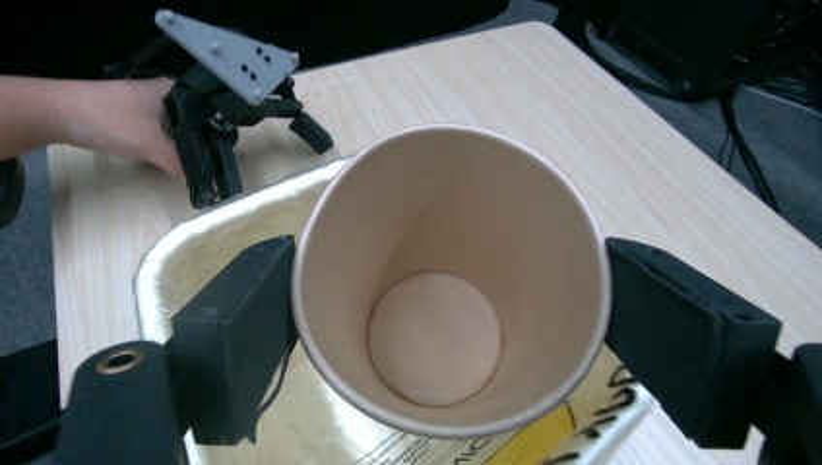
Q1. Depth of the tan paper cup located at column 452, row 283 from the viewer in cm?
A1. 17.0

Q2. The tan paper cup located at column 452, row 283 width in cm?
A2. 6.6

